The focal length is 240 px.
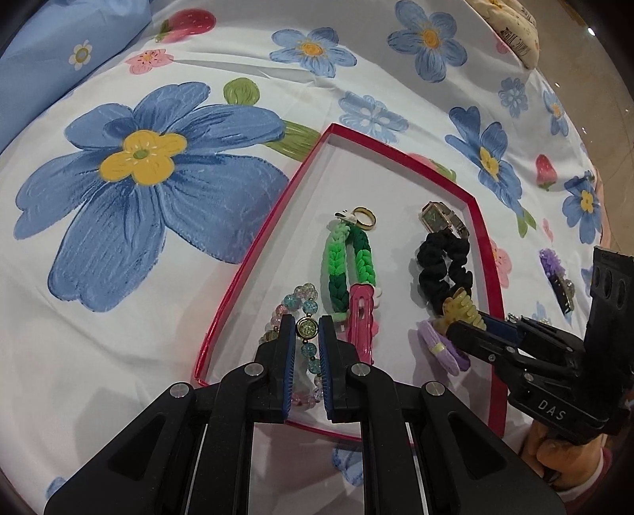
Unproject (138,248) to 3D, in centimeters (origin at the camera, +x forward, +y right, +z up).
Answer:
(13.0, -10.7, 0.7)

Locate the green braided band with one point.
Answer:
[348, 265]

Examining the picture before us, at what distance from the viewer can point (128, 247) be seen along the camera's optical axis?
0.13m

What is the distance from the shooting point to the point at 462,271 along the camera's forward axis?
0.601 feet

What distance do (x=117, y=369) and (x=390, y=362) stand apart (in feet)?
0.54

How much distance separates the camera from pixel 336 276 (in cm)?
15.7

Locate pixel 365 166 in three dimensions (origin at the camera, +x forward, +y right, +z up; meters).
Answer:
(0.256, 0.068, 0.106)

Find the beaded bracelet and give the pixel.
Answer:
(307, 328)

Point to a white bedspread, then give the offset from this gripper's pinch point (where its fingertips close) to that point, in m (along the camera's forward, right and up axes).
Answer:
[356, 79], offset (0.181, 0.083, 0.328)

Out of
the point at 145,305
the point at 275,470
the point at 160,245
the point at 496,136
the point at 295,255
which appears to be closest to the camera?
the point at 275,470

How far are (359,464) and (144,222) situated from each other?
0.673 feet

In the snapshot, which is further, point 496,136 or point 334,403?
point 496,136

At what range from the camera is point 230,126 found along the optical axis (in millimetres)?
209

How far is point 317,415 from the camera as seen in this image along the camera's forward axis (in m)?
0.12

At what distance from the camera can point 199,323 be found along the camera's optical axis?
12.1 cm

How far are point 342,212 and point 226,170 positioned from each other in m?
0.10

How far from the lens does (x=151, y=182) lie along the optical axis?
0.16 m

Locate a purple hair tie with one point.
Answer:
(435, 348)

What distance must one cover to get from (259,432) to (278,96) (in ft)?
1.12

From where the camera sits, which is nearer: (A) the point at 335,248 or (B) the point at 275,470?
(B) the point at 275,470

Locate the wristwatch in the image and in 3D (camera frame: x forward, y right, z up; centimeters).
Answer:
(440,216), at (22.1, 13.8, 4.5)

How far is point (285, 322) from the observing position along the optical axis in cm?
10.9
